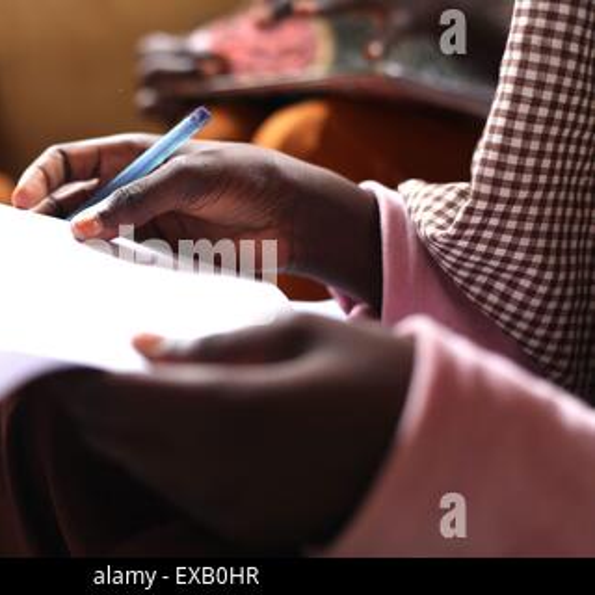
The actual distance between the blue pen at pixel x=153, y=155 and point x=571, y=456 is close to 25 centimeters.
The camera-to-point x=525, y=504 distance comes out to 50 centimeters.
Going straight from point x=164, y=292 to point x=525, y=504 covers 17 centimeters.
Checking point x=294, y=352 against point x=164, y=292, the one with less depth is point x=294, y=352.
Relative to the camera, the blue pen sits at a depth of 67 centimeters.
